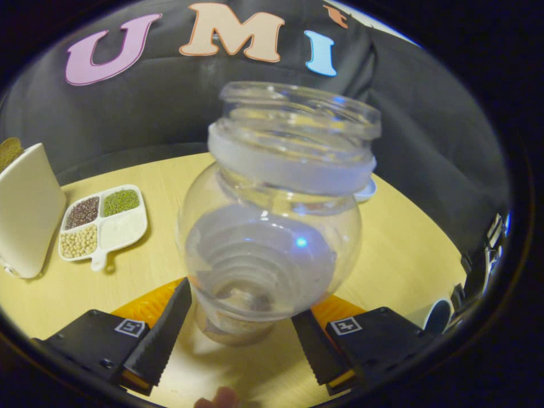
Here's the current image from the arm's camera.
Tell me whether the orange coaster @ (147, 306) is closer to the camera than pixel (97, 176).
Yes
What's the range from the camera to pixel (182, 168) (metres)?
Around 0.362m
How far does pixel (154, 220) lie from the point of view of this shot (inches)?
Around 8.7in
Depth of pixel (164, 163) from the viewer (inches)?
Around 14.6in
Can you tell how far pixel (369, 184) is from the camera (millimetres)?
Around 427mm
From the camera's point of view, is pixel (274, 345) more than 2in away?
Yes
